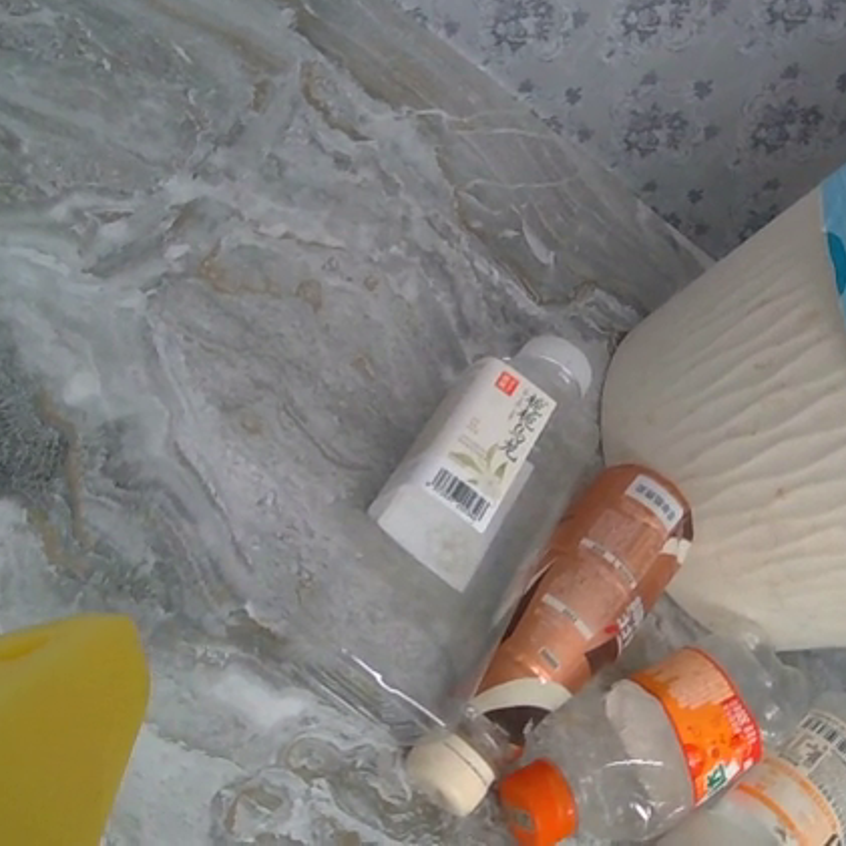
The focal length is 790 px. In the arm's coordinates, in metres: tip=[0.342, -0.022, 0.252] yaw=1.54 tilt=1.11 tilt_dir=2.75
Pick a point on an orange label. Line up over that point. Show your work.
Orange label: at (718, 730)
Where the gripper would land: (127, 771)
Error right in the picture ≈ 0.224 m
Error up in the picture ≈ 0.023 m
Picture right, in the arm's axes = (cos(yaw), sin(yaw)) = (cos(1.54), sin(1.54)) = (0.031, 1.000)
Picture up, in the arm's axes = (-sin(yaw), cos(yaw)) = (-1.000, 0.031)
Move = error right · picture right + error up · picture up = 0.224 · (0.031, 1.000) + 0.023 · (-1.000, 0.031) = (-0.016, 0.225) m
Target = tip + move = (0.342, -0.022) + (-0.016, 0.225) = (0.326, 0.203) m
Distance to move = √((-0.016)² + 0.225²) = 0.226 m
Lined up to begin with (within 0.02 m)? 0.226 ≥ 0.02, so no
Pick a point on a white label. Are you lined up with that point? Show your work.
White label: at (646, 489)
Where the gripper would land: (127, 771)
Error right in the picture ≈ 0.181 m
Error up in the picture ≈ 0.122 m
Picture right, in the arm's axes = (cos(yaw), sin(yaw)) = (cos(1.54), sin(1.54)) = (0.031, 1.000)
Picture up, in the arm's axes = (-sin(yaw), cos(yaw)) = (-1.000, 0.031)
Move = error right · picture right + error up · picture up = 0.181 · (0.031, 1.000) + 0.122 · (-1.000, 0.031) = (-0.116, 0.185) m
Target = tip + move = (0.342, -0.022) + (-0.116, 0.185) = (0.226, 0.163) m
Distance to move = √((-0.116)² + 0.185²) = 0.218 m
Lined up (within 0.02 m)? 0.218 ≥ 0.02, so no
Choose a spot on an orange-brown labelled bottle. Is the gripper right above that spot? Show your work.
Orange-brown labelled bottle: at (615, 553)
Where the gripper would land: (127, 771)
Error right in the picture ≈ 0.164 m
Error up in the picture ≈ 0.089 m
Picture right, in the arm's axes = (cos(yaw), sin(yaw)) = (cos(1.54), sin(1.54)) = (0.031, 1.000)
Picture up, in the arm's axes = (-sin(yaw), cos(yaw)) = (-1.000, 0.031)
Move = error right · picture right + error up · picture up = 0.164 · (0.031, 1.000) + 0.089 · (-1.000, 0.031) = (-0.084, 0.167) m
Target = tip + move = (0.342, -0.022) + (-0.084, 0.167) = (0.258, 0.145) m
Distance to move = √((-0.084)² + 0.167²) = 0.187 m
Lined up (within 0.02 m)? 0.187 ≥ 0.02, so no
